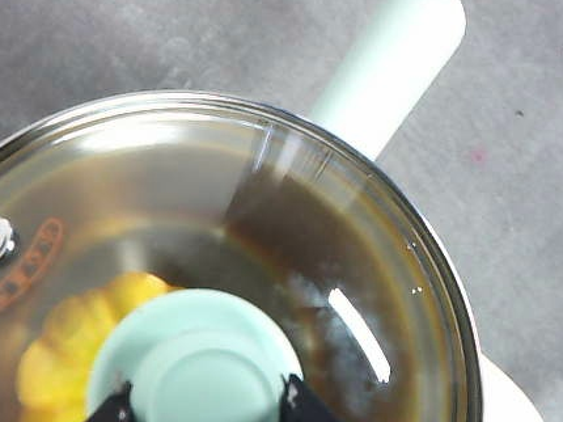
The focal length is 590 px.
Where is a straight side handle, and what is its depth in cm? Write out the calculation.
Location: (388, 59)
Edge pixels: (357, 38), (428, 85)
Span in pixels = sqrt((428 - 357)**2 + (85 - 38)**2) = 85 px
Real span ~ 2.9 cm
Depth = focal length * real span / span in pixels = 590 * 2.9 / 85 = 20.1 cm
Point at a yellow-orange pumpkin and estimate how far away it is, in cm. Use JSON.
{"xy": [75, 347], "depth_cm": 15.9}
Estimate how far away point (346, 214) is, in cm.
16.3
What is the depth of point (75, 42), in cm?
30.9
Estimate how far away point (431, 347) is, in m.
0.161
